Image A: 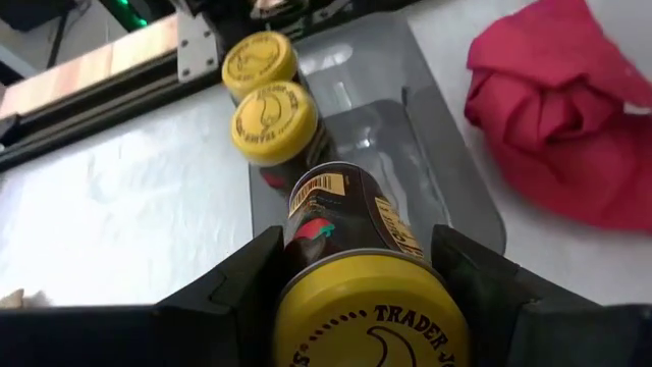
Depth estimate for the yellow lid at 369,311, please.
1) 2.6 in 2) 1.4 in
1) 2.6 in
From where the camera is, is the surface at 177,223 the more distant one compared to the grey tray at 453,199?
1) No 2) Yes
2) Yes
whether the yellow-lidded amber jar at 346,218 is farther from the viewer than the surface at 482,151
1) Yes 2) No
2) No
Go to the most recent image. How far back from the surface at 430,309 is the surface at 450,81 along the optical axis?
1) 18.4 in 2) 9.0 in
2) 9.0 in
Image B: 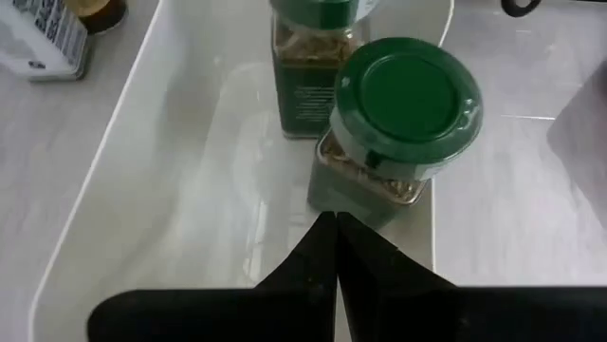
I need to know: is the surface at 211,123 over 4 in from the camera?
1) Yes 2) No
1) Yes
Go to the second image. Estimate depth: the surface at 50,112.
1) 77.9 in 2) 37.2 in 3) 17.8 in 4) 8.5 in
4) 8.5 in
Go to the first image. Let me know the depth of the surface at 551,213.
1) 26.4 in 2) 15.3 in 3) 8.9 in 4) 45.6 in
3) 8.9 in
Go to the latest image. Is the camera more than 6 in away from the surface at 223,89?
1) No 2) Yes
2) Yes
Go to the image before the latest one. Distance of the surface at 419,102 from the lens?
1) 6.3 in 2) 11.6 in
2) 11.6 in
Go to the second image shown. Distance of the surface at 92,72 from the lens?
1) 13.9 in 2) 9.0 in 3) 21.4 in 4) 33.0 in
2) 9.0 in
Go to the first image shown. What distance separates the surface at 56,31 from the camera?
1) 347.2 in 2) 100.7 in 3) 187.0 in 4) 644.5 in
2) 100.7 in
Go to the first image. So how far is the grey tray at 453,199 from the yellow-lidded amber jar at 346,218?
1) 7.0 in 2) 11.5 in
1) 7.0 in
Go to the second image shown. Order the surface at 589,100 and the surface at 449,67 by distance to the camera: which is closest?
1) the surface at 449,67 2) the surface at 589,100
1) the surface at 449,67
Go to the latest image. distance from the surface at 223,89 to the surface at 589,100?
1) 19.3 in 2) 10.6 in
2) 10.6 in
